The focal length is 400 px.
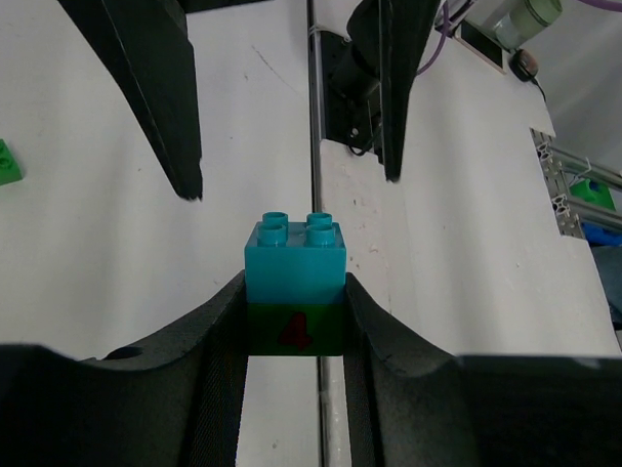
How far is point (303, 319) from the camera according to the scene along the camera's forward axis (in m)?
0.129

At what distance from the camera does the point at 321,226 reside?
13.3 cm

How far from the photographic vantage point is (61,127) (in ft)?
1.248

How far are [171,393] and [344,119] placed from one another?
1.723 feet

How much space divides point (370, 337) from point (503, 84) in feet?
3.000

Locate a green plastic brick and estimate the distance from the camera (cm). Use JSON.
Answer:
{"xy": [294, 331], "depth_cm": 13.0}

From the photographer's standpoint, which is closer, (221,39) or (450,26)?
(221,39)

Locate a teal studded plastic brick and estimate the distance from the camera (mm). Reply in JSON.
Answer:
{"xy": [294, 253], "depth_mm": 123}

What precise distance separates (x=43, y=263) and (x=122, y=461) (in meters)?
0.342

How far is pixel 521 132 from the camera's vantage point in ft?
2.621

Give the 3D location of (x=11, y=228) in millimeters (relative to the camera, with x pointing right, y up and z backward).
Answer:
(-249, 4, -332)

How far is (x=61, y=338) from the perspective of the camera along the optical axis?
321 mm

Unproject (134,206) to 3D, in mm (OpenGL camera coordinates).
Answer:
(-170, 26, -386)

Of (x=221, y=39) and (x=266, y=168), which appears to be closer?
(x=266, y=168)

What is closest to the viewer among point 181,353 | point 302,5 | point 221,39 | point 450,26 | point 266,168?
point 181,353

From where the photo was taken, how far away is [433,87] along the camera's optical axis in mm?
712

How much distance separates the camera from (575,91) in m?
1.187

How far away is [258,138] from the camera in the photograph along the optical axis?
1.593ft

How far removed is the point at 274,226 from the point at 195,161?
0.141ft
